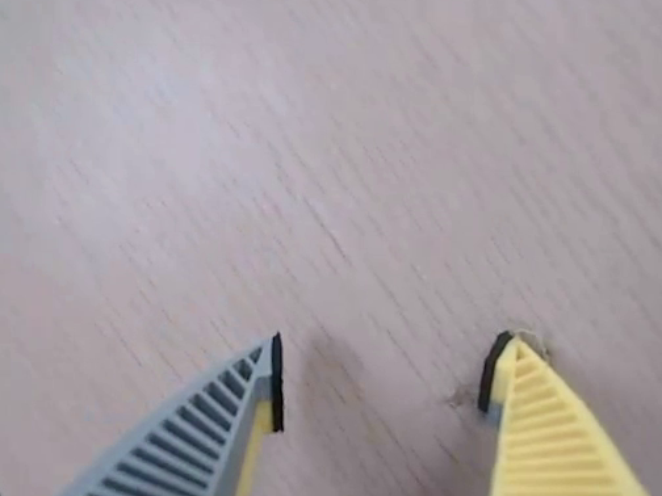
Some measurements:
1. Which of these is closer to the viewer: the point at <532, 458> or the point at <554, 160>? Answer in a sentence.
That's the point at <532, 458>.
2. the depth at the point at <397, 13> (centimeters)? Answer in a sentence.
I'd say 11.7 cm.
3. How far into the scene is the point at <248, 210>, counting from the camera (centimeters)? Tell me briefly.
Maybe 12.5 cm.
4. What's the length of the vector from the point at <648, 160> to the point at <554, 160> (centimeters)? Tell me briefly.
Straight line: 1.7 cm.
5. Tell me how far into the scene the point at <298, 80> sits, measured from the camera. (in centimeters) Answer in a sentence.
It's 12.1 cm away.
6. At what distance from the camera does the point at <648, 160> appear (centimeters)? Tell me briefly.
11.4 cm, roughly.
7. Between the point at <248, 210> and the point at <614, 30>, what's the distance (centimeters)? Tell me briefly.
Looks like 7.7 cm.
